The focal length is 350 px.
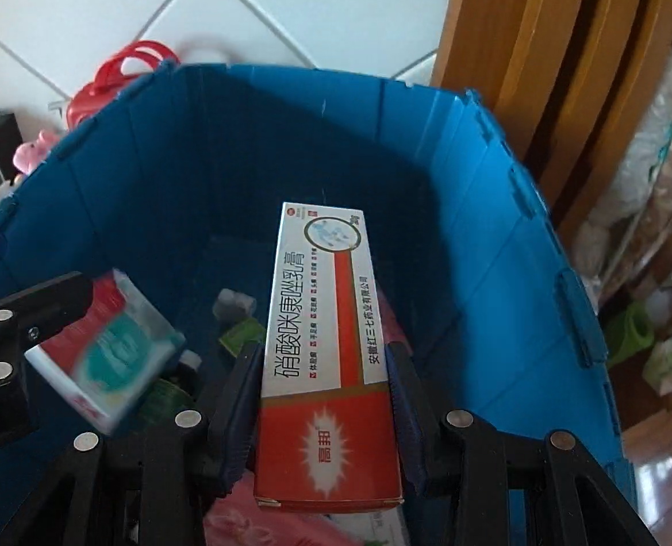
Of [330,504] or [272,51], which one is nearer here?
[330,504]

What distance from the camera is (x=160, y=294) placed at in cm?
41.7

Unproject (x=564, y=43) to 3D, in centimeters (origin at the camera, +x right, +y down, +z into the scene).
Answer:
(39.4, -38.1, 41.2)

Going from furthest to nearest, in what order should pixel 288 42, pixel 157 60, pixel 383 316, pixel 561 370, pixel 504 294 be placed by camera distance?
pixel 288 42, pixel 157 60, pixel 383 316, pixel 504 294, pixel 561 370

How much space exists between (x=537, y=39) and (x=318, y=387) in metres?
0.619

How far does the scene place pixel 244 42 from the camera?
546 millimetres

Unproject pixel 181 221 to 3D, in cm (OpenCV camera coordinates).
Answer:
(-21.5, -7.0, 45.6)

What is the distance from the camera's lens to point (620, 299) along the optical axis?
0.925 m

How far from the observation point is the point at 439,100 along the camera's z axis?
1.300ft

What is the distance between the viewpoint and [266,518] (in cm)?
20.9

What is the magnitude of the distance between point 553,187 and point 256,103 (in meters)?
0.642

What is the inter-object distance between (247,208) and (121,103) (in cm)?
27.6

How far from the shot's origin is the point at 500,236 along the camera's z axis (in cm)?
26.6

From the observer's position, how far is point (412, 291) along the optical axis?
18.31 inches

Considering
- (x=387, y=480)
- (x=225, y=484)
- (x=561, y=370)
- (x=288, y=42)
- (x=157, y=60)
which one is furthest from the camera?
(x=288, y=42)

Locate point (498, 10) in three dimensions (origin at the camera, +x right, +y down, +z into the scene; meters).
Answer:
(0.272, -0.424, 0.416)

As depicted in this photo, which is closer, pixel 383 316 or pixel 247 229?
pixel 383 316

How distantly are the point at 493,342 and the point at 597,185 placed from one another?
2.282ft

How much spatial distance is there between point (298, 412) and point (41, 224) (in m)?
0.252

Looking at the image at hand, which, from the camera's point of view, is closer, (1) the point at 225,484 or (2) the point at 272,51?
(1) the point at 225,484

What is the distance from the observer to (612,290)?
87.6cm

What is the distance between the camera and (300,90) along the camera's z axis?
40.1 centimetres

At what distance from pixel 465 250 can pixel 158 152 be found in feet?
1.181
